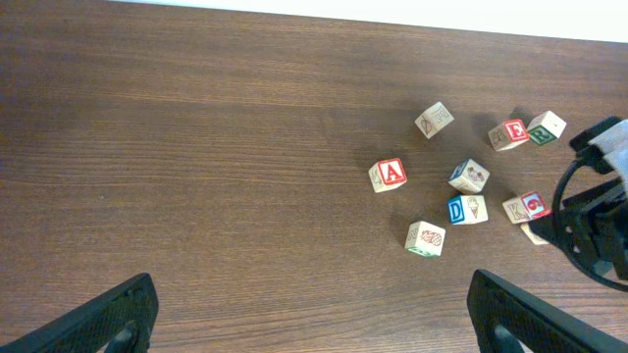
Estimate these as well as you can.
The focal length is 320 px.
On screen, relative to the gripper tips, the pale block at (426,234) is higher.
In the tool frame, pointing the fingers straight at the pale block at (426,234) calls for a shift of 12 cm to the right and 14 cm down.
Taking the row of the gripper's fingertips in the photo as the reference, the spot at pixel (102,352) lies below it.
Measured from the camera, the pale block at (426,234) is 35 cm away.
